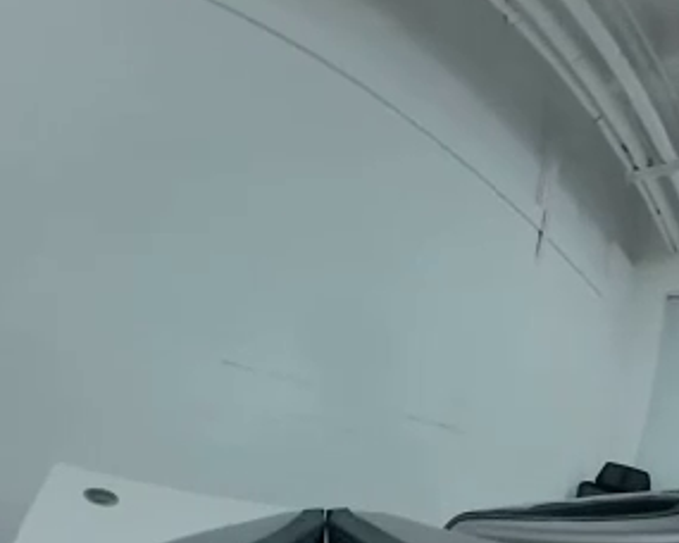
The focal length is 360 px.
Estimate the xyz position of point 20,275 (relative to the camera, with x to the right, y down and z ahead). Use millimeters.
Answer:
(-816, -22, 741)

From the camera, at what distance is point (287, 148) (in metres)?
1.15

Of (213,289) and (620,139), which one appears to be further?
(620,139)

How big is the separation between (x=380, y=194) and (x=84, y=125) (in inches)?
37.85

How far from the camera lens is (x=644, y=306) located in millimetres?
2306

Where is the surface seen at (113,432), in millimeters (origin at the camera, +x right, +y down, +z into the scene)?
(-609, 414, 794)

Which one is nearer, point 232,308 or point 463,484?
point 232,308

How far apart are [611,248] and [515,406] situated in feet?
5.00

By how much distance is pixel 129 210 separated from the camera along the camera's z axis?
0.90 metres

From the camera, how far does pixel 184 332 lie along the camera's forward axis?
930mm

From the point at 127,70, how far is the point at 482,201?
1.44 metres

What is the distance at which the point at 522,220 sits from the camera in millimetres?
1723

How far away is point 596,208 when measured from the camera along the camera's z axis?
2.20 m

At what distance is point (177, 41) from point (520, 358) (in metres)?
1.90

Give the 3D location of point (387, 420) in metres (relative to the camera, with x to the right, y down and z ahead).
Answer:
(0.177, 0.533, 1.215)

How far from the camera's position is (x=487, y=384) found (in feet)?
4.87

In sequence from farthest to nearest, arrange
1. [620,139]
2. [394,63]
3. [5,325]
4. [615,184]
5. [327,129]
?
[615,184] → [620,139] → [394,63] → [327,129] → [5,325]

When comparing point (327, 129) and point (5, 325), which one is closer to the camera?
point (5, 325)

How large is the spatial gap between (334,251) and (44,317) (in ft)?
2.86

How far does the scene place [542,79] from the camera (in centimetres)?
202.6

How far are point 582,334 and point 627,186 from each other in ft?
5.09

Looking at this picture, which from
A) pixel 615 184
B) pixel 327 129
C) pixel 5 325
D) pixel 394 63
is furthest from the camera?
pixel 615 184

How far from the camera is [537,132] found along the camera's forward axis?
6.232ft
